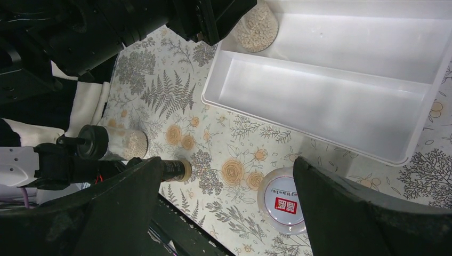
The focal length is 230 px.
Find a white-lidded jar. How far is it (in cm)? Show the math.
Pixel: (278, 202)
Opposite edges: (271, 171), (286, 233)
Apparent span = √((286 - 271)² + (233 - 171)²) = 64 px
Physical span ≈ 5.8 cm
Distance from the camera = focal length · physical span / apparent span = 230 · 5.8 / 64 = 20.8 cm
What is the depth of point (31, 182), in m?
0.423
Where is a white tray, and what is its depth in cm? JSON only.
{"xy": [341, 84], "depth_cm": 28.7}
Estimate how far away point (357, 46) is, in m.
0.281
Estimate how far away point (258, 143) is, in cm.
33.9
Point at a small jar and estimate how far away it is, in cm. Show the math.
Pixel: (255, 31)
Opposite edges: (242, 46), (272, 13)
Apparent span = √((272 - 242)² + (46 - 13)²) = 45 px
Physical span ≈ 6.2 cm
Distance from the camera = focal length · physical span / apparent span = 230 · 6.2 / 45 = 31.7 cm
